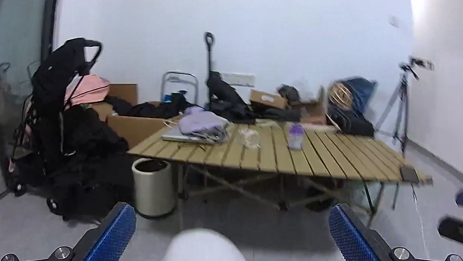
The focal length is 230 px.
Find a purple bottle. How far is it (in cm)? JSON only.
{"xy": [295, 137], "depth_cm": 87.1}
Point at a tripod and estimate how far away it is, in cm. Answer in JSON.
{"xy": [402, 109], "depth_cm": 134.8}
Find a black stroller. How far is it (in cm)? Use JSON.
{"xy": [61, 123], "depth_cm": 92.9}
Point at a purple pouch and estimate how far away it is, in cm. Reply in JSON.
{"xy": [197, 126], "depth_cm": 92.9}
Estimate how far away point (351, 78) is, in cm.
154.5
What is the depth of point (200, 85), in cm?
171.8
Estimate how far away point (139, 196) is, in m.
1.091
